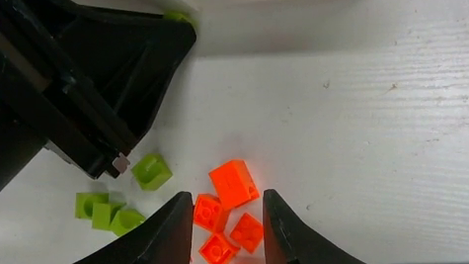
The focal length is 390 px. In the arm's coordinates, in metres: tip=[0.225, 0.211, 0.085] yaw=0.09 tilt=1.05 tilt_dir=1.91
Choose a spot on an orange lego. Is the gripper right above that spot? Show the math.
Orange lego: pixel (235, 187)
Where the gripper would land: (278, 198)
Error right in the picture: about -0.019 m
Error up in the picture: about 0.006 m
Picture right, in the arm's axes = (cos(yaw), sin(yaw)) = (cos(0.09), sin(0.09)) = (0.996, 0.090)
Picture up, in the arm's axes = (-sin(yaw), cos(yaw)) = (-0.090, 0.996)
Move = error right * picture right + error up * picture up = -0.019 * (0.996, 0.090) + 0.006 * (-0.090, 0.996) = (-0.019, 0.004) m
New position = tip + move = (0.225, 0.211) + (-0.019, 0.004) = (0.206, 0.215) m
Distance to move = sqrt((-0.019)^2 + 0.004^2) = 0.019 m
Lined up (within 0.02 m)? 0.019 < 0.02, so yes
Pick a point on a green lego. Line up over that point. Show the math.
Green lego: pixel (152, 172)
Where the gripper would land: (278, 198)
Error right in the picture: about -0.072 m
Error up in the picture: about 0.016 m
Picture right, in the arm's axes = (cos(yaw), sin(yaw)) = (cos(0.09), sin(0.09)) = (0.996, 0.090)
Picture up, in the arm's axes = (-sin(yaw), cos(yaw)) = (-0.090, 0.996)
Move = error right * picture right + error up * picture up = -0.072 * (0.996, 0.090) + 0.016 * (-0.090, 0.996) = (-0.073, 0.009) m
New position = tip + move = (0.225, 0.211) + (-0.073, 0.009) = (0.152, 0.220) m
Distance to move = sqrt((-0.073)^2 + 0.009^2) = 0.074 m
Lined up before moving (within 0.02 m)? 0.074 >= 0.02, so no
